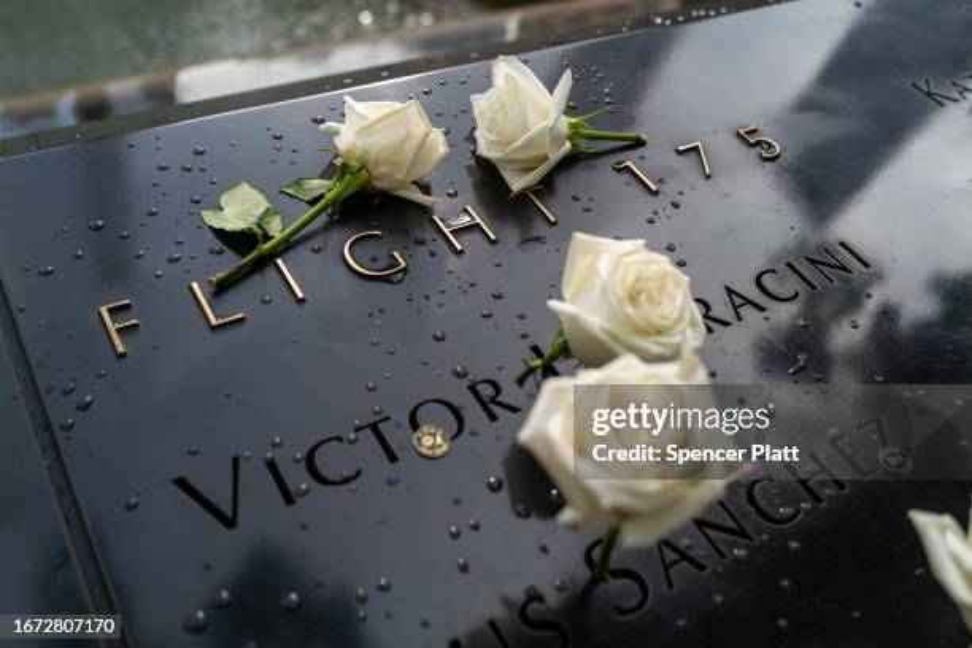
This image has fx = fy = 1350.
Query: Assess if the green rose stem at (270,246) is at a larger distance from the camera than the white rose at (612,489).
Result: yes
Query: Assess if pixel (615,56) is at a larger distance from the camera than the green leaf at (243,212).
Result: yes
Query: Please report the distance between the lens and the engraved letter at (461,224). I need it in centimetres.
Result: I'd say 72.6 cm.
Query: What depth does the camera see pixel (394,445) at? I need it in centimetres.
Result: 63.8 cm from the camera.
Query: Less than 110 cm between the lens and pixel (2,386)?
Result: yes
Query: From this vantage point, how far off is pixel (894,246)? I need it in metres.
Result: Estimated at 0.760 m.
